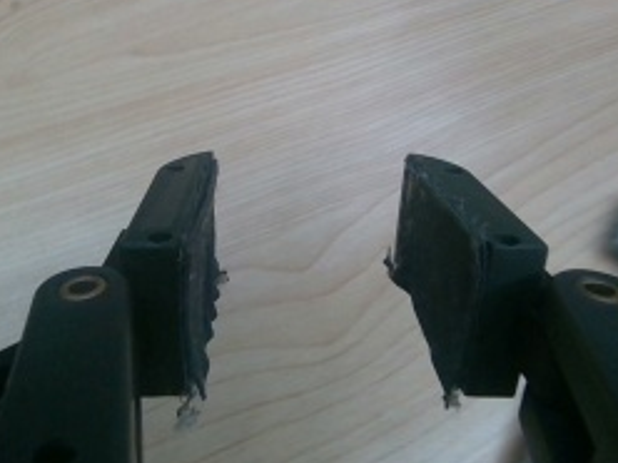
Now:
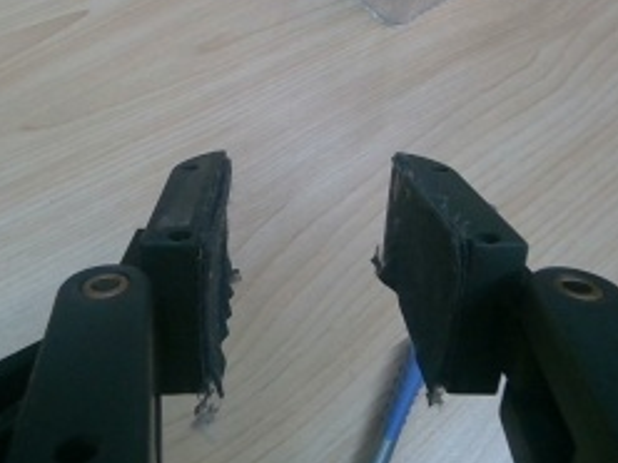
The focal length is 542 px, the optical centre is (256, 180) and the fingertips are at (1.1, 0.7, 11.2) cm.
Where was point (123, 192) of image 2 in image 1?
[237, 134]
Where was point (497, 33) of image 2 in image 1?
out of view
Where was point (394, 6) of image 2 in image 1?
out of view
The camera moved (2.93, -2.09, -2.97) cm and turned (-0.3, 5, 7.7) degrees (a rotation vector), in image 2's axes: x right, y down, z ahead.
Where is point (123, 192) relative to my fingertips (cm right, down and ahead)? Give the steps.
Same point in image 1: (237, 134)
Lens distortion: small
Corrected for the turn = (237, 134) rotated by (0.3, -5, -7.7) degrees = (183, 137)
Shift in x = 183 - 123 = 60 px
Pixels from centre = 183 - 256 = -73 px
Depth = (focal length · move right - pixels from centre · move ahead) / shift = (542 · 2.93 - (-73) · (-2.97)) / 60 = (1588.06 - 216.81) / 60 = 1371.25 / 60 = 22.9 cm
Right of the camera = (x - centre x) · depth / focal length = (123 - 256) · 22.9 / 542 = -5.6 cm
Down from the camera = (y - centre y) · depth / focal length = (192 - 180) · 22.9 / 542 = 0.5 cm
Offset = (right, down, depth) - fingertips = (-5.6, 0.5, 22.9) - (1.1, 0.7, 11.2) = (-6.7, -0.2, 11.7) cm
Is that point where the fingertips would close? no
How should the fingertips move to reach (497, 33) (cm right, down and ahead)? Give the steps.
Same point in image 1: out of view, so can't triangulate
Depth by eye ≈ 28.5 cm
Right of the camera = (x - centre x) · depth / focal length = (497 - 256) · 28.5 / 542 = 12.7 cm
Down from the camera = (y - centre y) · depth / focal length = (33 - 180) · 28.5 / 542 = -7.7 cm
Offset = (right, down, depth) - fingertips = (12.7, -7.7, 28.5) - (1.1, 0.7, 11.2) = (11.6, -8.4, 17.3) cm
Is that point where the fingertips would close? no
